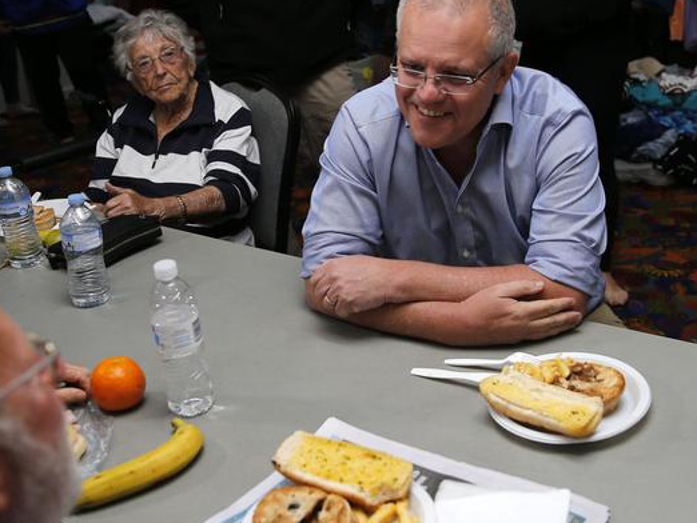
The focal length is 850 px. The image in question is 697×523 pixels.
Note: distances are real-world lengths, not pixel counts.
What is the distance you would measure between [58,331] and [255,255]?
50 cm

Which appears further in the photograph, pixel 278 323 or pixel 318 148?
pixel 318 148

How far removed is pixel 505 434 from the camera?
1.34 m

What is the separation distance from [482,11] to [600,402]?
0.83 m

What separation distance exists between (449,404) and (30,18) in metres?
4.43

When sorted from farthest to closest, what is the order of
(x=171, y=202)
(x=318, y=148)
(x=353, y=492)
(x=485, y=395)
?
(x=318, y=148)
(x=171, y=202)
(x=485, y=395)
(x=353, y=492)

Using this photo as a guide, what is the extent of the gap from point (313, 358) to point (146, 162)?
129cm

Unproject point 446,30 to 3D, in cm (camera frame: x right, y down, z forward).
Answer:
(19, -46, 169)

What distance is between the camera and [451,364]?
4.96ft

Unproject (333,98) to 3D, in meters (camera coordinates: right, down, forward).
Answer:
(-0.06, -0.64, 3.29)

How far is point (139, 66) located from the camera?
2630 millimetres

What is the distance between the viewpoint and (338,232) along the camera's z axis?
185 cm

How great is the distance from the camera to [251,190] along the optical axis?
2.53 m

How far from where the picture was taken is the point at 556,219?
1743 millimetres

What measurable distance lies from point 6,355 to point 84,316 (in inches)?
42.1

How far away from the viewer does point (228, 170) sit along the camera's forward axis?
249 centimetres

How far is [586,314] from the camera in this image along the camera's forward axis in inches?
68.7

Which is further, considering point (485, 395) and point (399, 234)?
point (399, 234)

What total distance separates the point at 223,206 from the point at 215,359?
94cm

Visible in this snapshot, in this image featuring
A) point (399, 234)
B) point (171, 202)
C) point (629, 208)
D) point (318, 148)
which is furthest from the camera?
point (629, 208)

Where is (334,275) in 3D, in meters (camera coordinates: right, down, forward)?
(-0.03, 0.03, 1.66)

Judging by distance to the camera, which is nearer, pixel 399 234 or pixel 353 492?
pixel 353 492

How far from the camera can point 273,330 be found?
1688mm
